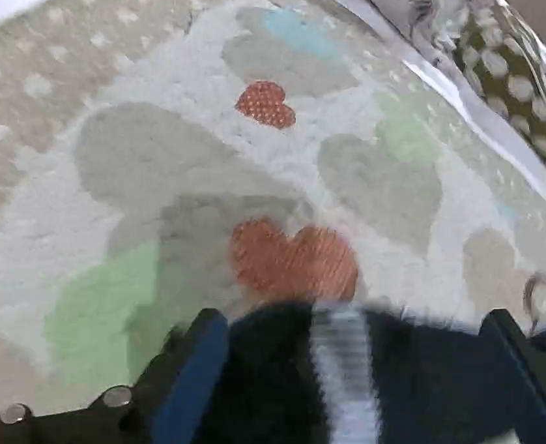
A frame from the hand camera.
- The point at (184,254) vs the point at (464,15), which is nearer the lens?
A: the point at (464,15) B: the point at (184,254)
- B
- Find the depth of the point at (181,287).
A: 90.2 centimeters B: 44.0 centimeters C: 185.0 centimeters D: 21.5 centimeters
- D
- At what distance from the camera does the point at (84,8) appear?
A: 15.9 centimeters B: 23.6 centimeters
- B
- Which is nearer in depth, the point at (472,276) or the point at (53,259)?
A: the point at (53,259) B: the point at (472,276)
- A
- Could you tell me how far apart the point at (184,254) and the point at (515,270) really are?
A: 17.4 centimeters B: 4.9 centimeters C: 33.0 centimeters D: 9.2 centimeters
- C
